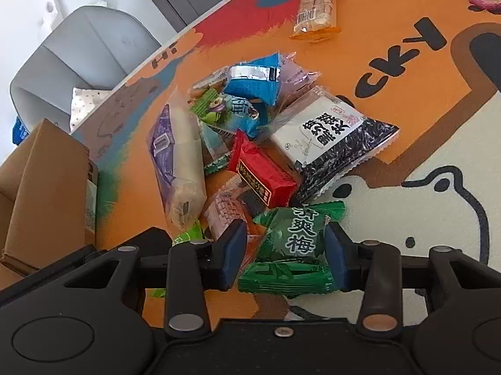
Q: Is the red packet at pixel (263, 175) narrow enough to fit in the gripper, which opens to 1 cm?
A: no
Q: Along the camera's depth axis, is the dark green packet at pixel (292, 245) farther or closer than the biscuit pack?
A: closer
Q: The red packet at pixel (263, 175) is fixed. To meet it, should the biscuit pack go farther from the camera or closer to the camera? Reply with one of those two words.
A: closer
